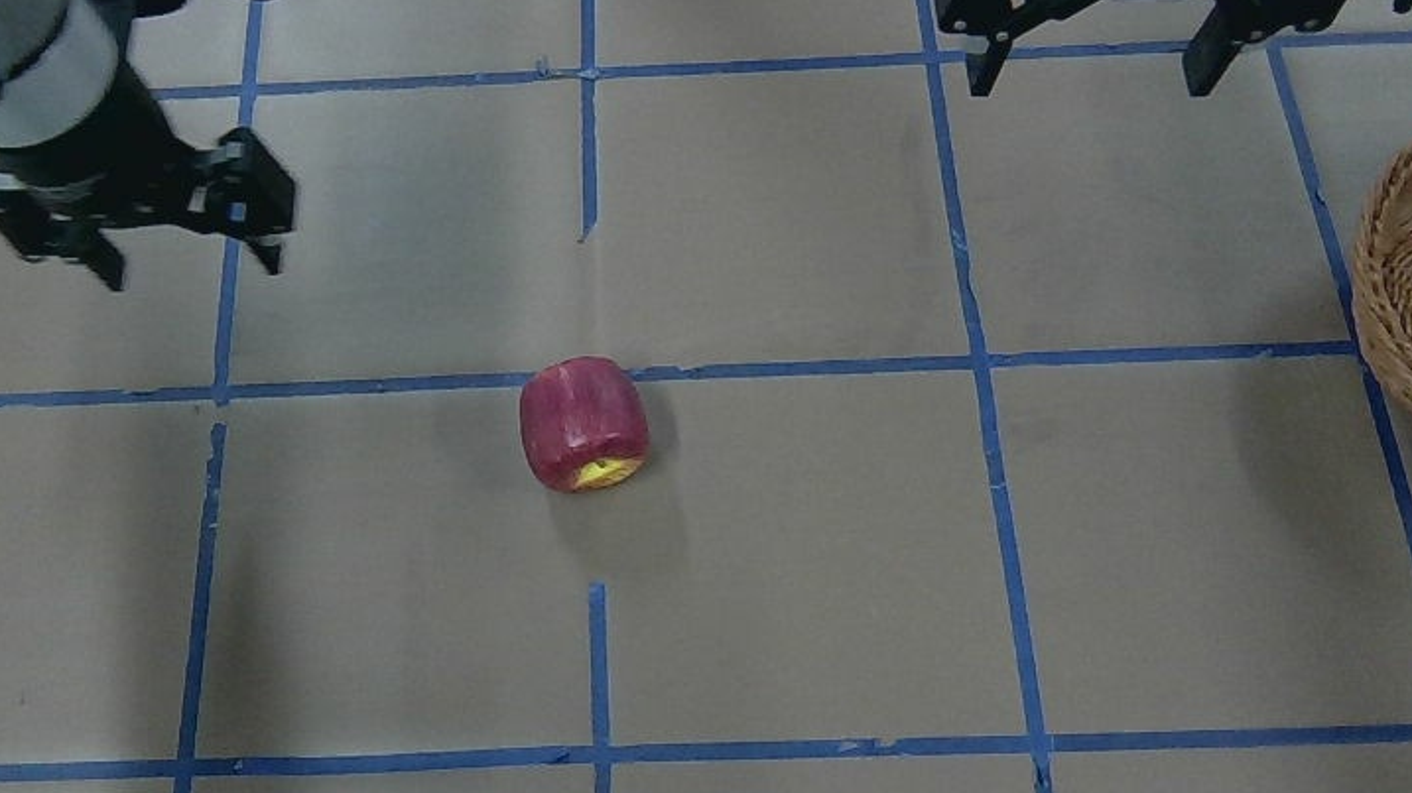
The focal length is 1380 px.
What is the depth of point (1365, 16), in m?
0.963
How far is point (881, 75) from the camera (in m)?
0.968
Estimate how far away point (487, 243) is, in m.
0.932
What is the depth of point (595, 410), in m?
0.797
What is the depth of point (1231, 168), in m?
0.920
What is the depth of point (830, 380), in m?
0.873
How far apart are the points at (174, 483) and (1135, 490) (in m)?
0.594
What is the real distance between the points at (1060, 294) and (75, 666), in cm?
66.0
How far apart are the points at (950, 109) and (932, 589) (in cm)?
34.6
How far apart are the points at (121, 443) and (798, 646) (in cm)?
44.3
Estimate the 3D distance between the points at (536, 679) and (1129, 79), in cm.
57.8
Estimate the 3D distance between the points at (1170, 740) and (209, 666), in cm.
55.5
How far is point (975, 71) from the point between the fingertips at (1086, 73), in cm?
5.2
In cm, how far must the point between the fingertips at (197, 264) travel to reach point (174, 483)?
17.1
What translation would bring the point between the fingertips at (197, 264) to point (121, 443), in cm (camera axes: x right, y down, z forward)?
-8.0, 10.3, 11.5
